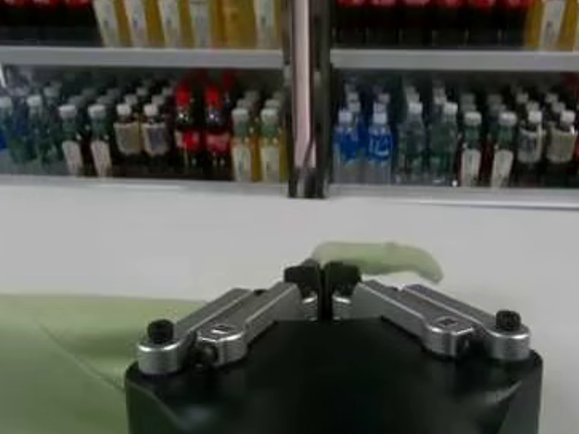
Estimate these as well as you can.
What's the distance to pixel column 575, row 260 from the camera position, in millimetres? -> 342 millimetres
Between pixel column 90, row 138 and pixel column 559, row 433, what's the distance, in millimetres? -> 1309 millimetres
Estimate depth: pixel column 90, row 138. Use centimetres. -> 135 centimetres
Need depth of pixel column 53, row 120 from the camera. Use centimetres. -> 133 centimetres
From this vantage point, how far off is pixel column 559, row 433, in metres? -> 0.24 metres
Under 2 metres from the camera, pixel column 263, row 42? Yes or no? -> yes
